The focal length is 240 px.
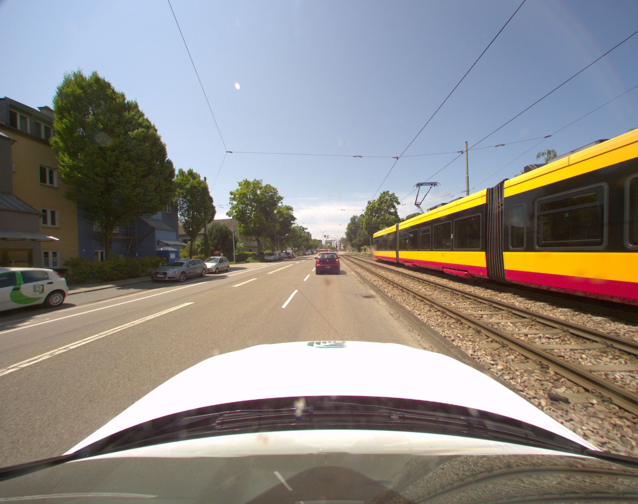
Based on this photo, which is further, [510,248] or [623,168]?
[510,248]

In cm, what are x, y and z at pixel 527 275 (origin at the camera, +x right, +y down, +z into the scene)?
(539, 64, 631)

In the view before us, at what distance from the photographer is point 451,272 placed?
401 inches

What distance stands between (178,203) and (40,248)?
43.0 ft

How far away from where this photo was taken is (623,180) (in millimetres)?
4187

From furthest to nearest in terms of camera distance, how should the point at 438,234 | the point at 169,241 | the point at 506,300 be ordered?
the point at 169,241, the point at 438,234, the point at 506,300

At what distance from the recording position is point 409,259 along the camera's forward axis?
51.8 feet

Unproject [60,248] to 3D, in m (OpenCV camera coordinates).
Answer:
(-17.83, -0.15, 16.21)

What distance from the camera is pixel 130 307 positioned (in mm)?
7467

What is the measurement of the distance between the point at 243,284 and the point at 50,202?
50.3 ft

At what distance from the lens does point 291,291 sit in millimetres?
9192

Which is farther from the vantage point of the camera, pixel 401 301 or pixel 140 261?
pixel 140 261

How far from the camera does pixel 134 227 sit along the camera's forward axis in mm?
21284

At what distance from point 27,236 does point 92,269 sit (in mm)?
3083

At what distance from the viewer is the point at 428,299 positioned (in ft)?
21.5

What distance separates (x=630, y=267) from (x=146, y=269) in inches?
932

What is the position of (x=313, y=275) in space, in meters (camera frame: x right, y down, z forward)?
(-0.60, 1.56, 14.89)

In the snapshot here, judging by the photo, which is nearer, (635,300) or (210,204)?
(635,300)

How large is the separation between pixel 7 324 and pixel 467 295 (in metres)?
13.4

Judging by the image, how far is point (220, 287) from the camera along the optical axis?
11.1 metres

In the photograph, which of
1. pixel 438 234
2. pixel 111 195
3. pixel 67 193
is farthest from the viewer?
pixel 67 193

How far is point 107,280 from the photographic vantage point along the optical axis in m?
15.4

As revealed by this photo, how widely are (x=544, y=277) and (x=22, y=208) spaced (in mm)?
22499
